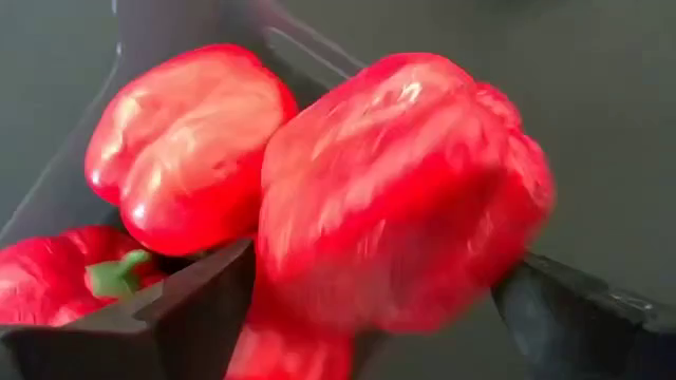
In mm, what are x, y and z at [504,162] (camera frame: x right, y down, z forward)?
(35, -7, 74)

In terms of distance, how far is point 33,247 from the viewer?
0.393 feet

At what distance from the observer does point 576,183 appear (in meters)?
0.23

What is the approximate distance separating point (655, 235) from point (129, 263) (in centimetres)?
31.9

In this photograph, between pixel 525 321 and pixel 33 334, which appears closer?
pixel 33 334

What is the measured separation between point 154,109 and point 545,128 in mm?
228

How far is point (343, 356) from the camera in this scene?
0.11 meters

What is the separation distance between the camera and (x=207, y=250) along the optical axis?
11.3 centimetres

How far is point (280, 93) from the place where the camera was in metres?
0.12

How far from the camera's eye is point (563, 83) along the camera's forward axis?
228 millimetres

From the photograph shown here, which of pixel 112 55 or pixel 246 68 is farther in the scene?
pixel 112 55

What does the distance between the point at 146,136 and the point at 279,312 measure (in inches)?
2.76

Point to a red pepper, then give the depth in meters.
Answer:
(396, 195), 0.074 meters

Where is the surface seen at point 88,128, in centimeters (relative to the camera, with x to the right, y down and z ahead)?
(-13.6, -3.5, 18.3)

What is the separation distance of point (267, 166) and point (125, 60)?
5.77 inches

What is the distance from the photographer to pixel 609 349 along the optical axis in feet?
0.21

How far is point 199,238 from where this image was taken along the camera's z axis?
0.11 m

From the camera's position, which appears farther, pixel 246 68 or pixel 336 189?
pixel 246 68
